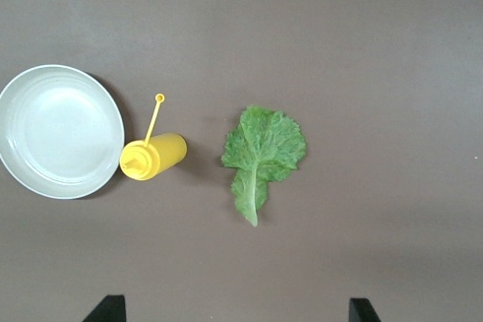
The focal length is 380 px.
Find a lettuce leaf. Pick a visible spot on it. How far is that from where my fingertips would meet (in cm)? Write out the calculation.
Where the fingertips would meet: pixel (241, 307), depth ≈ 16.4 cm
Lettuce leaf: pixel (267, 146), depth ≈ 56.0 cm
Ahead = object depth - fingertip depth = 56.0 - 16.4 = 39.6 cm
Right of the fingertips ≈ 1.2 cm
Down from the fingertips ≈ -9.2 cm
Distance = sqrt(ahead^2 + right^2 + down^2) = sqrt(39.6^2 + 1.2^2 + (-9.2)^2) = 40.7 cm
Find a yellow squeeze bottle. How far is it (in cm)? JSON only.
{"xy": [149, 157], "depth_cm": 43.6}
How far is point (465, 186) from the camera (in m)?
0.583
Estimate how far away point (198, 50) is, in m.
0.560
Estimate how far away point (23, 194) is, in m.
0.604
